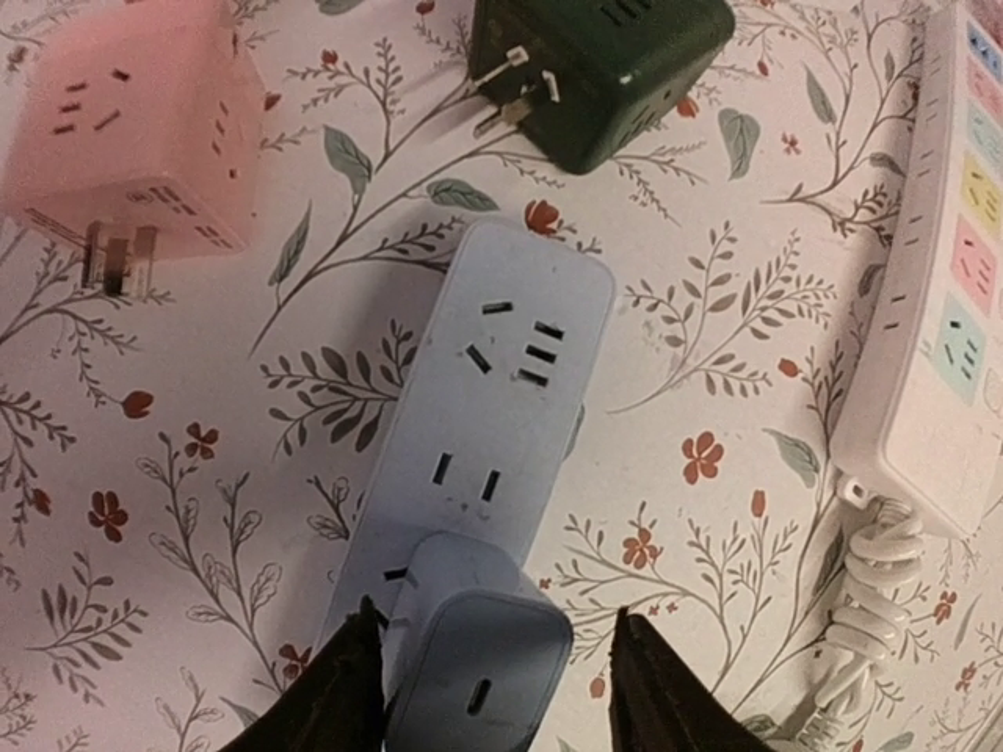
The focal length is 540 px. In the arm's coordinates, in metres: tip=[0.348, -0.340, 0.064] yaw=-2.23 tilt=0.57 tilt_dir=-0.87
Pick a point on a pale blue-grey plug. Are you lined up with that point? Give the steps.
Pale blue-grey plug: at (474, 658)
Going straight down, the gripper lands at: (499, 639)
Gap right in the image ≈ -0.006 m
Gap up in the image ≈ -0.001 m
Image right, in the arm's axes = (cos(yaw), sin(yaw)) = (cos(-2.23), sin(-2.23)) = (-0.612, -0.790)
Image up, in the arm's axes = (-sin(yaw), cos(yaw)) = (0.790, -0.612)
Move = gap right * image right + gap up * image up = -0.006 * (-0.612, -0.790) + (-0.001) * (0.790, -0.612) = (0.003, 0.005) m
Goal = tip + move = (0.348, -0.340) + (0.003, 0.005) = (0.351, -0.335) m
Length of the move = sqrt(0.003^2 + 0.005^2) = 0.006 m
Lined up (within 0.02 m)? 0.006 < 0.02, so yes
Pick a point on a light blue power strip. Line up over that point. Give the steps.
Light blue power strip: at (497, 392)
Going straight down, the gripper lands at: (499, 639)
Gap right in the image ≈ 0.004 m
Gap up in the image ≈ 0.050 m
Image right, in the arm's axes = (cos(yaw), sin(yaw)) = (cos(-2.23), sin(-2.23)) = (-0.612, -0.790)
Image up, in the arm's axes = (-sin(yaw), cos(yaw)) = (0.790, -0.612)
Move = gap right * image right + gap up * image up = 0.004 * (-0.612, -0.790) + 0.050 * (0.790, -0.612) = (0.037, -0.034) m
Goal = tip + move = (0.348, -0.340) + (0.037, -0.034) = (0.385, -0.374) m
Length of the move = sqrt(0.037^2 + (-0.034)^2) = 0.050 m
Lined up already (within 0.02 m)? 0.050 >= 0.02, so no
